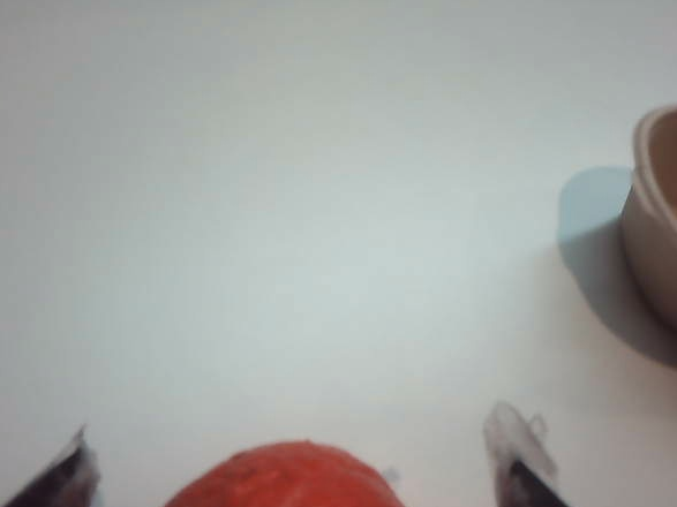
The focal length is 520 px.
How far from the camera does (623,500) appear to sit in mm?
180

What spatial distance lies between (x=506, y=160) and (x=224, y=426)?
19.9 cm

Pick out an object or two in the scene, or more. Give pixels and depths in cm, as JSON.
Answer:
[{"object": "orange", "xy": [286, 492], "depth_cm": 10.9}]

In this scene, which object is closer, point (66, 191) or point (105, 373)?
point (105, 373)

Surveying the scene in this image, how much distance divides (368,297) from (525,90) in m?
0.188

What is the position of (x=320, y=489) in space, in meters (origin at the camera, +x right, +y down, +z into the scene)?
(-0.004, 0.050, 0.110)

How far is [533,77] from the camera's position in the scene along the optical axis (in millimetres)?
333

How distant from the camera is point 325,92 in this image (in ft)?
0.999

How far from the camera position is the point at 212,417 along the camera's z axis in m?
0.184

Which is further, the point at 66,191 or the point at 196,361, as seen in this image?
the point at 66,191

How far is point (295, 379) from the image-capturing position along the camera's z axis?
0.196 m

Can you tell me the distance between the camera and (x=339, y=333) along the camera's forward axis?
21.0 cm

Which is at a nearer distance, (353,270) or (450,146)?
(353,270)

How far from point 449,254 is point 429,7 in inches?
8.64

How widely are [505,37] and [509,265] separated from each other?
0.197 m

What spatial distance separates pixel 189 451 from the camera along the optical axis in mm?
177

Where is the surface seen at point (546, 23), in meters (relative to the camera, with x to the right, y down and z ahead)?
(0.147, -0.163, 0.375)

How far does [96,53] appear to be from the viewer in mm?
306
